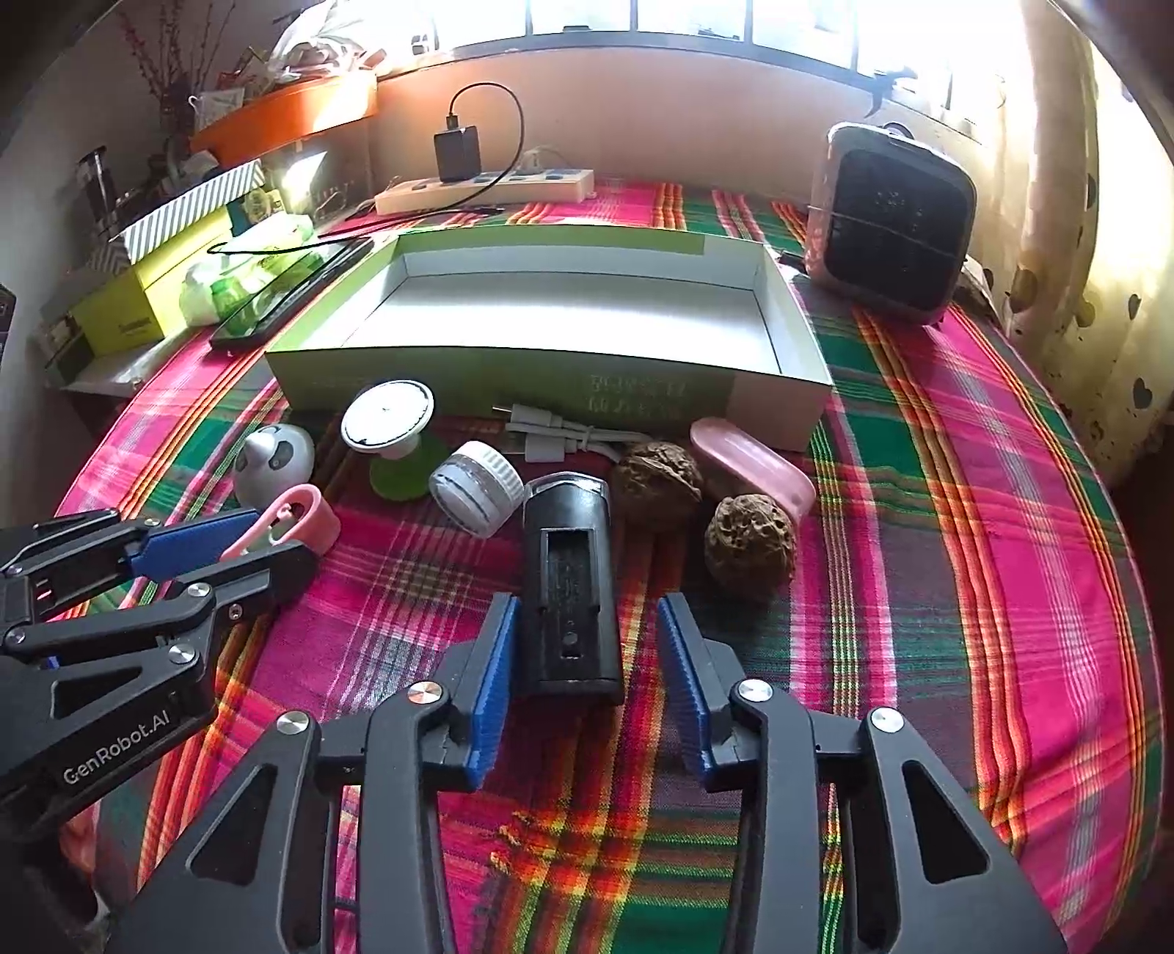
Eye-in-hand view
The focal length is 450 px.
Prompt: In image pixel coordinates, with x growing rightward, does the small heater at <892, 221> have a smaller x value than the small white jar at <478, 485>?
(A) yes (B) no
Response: (B) no

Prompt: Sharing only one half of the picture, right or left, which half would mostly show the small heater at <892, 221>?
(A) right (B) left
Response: (A) right

